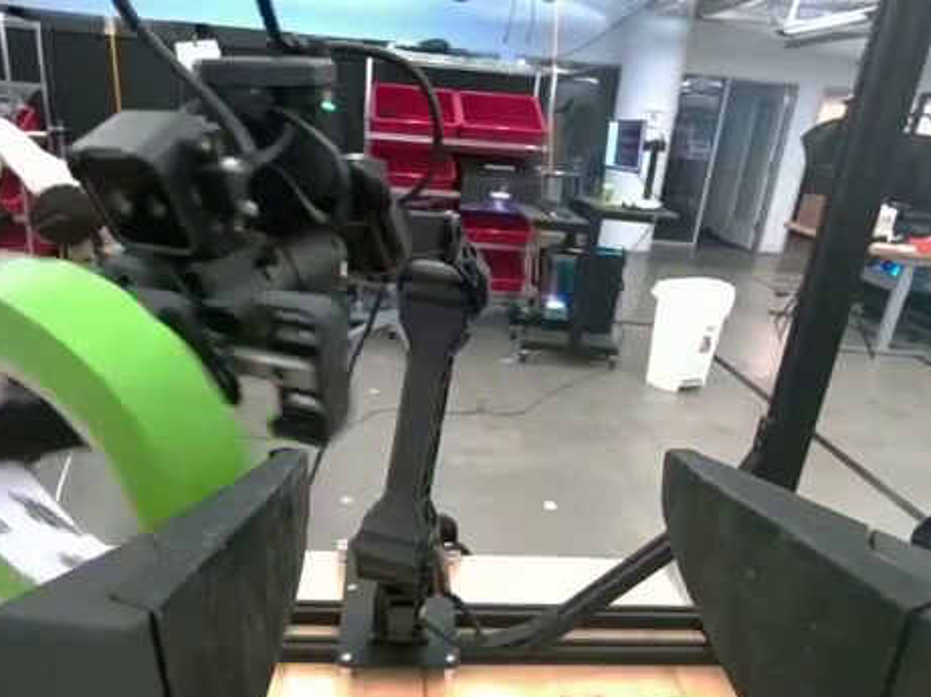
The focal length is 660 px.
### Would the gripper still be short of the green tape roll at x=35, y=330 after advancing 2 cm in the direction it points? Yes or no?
Yes.

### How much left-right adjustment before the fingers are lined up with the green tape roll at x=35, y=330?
10.0 cm left.

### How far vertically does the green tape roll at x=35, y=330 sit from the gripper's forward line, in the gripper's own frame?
1.4 cm up.

